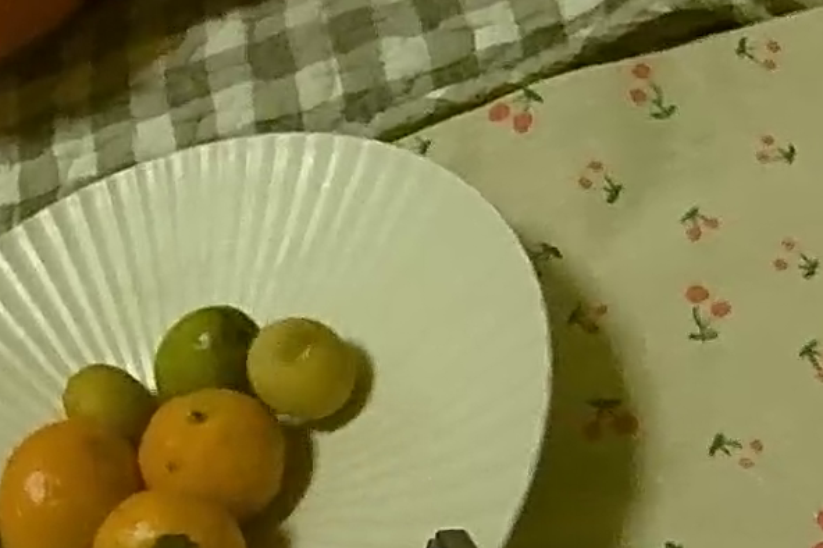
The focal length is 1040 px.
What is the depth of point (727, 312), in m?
0.252
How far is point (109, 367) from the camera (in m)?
0.277
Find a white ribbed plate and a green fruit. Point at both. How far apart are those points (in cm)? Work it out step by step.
White ribbed plate: pixel (355, 235), depth ≈ 27.8 cm
Green fruit: pixel (200, 355), depth ≈ 26.4 cm
Difference across the image ≈ 5.1 cm
Depth difference = 27.8 - 26.4 = 1.4 cm
Distance = √(difference across the image² + depth difference²) = √(5.1² + 1.4²) = 5.3 cm
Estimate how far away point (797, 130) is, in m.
0.276
